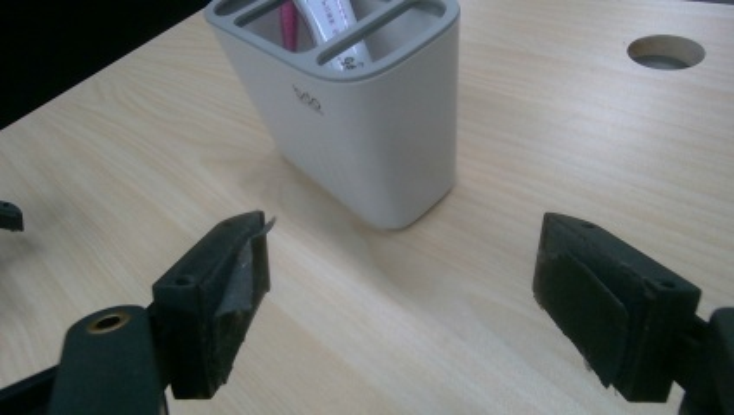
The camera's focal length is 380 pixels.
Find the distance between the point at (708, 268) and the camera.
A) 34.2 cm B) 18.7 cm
B) 18.7 cm
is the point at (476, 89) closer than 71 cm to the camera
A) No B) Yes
B) Yes
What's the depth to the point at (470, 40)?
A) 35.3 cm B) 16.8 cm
A) 35.3 cm
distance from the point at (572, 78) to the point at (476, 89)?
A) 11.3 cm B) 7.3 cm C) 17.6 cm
B) 7.3 cm
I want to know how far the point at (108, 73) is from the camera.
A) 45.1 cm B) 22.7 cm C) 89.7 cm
A) 45.1 cm
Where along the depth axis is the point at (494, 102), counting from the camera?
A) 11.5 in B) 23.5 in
A) 11.5 in
